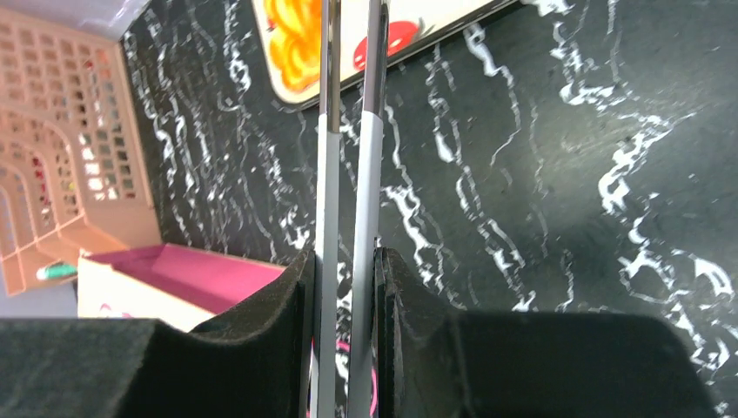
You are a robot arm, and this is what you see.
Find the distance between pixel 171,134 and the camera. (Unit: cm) 50.7 cm
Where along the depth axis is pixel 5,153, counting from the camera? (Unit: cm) 54.4 cm
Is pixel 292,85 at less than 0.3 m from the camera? no
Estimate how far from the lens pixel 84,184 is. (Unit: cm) 47.7 cm
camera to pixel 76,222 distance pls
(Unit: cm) 48.9 cm
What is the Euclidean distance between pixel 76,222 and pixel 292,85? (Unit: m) 0.361 m
